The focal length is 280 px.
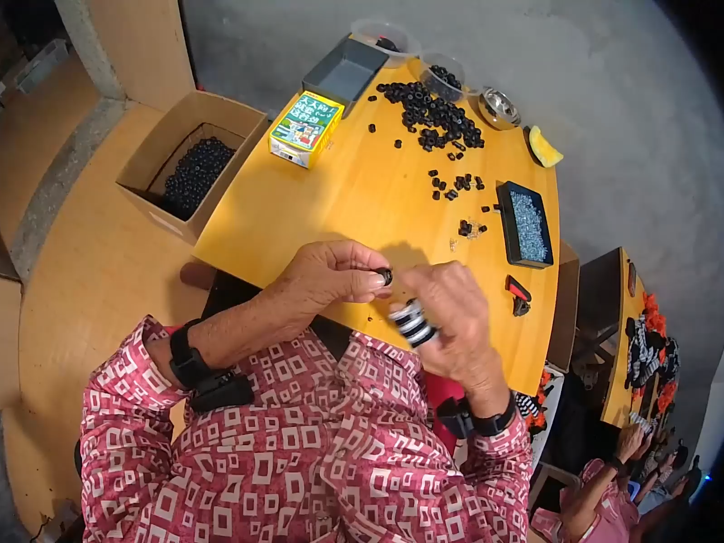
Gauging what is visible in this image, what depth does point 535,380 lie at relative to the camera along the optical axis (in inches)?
16.01

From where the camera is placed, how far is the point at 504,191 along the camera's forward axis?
439 mm

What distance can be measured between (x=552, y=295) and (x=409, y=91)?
46.9 cm

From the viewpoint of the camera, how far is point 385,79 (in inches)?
17.13

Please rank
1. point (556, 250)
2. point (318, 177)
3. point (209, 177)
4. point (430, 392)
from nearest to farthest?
point (318, 177) < point (430, 392) < point (556, 250) < point (209, 177)

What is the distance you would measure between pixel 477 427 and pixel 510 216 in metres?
0.33

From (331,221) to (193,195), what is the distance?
629 mm

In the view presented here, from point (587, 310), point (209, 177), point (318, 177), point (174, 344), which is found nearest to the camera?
point (174, 344)

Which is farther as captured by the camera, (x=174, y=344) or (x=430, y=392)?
(x=430, y=392)

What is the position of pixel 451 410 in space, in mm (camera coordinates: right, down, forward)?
(116, 172, 306)

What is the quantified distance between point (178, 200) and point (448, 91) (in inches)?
31.73

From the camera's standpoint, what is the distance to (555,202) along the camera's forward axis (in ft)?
1.73

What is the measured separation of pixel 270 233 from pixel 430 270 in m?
0.19

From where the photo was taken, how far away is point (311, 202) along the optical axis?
0.35 meters

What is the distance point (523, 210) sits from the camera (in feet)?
1.49

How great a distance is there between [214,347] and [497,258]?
1.375 feet

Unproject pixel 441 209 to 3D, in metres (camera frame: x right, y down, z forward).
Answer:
(0.122, -0.094, 0.405)

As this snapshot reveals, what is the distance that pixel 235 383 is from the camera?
23.6 centimetres

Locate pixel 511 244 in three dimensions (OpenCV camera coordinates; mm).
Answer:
(254, -46, 421)

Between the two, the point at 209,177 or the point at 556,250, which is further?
the point at 209,177

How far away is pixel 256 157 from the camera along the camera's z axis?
33.3 centimetres

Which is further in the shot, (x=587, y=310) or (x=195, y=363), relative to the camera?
(x=587, y=310)

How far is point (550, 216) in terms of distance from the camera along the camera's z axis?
51.0cm
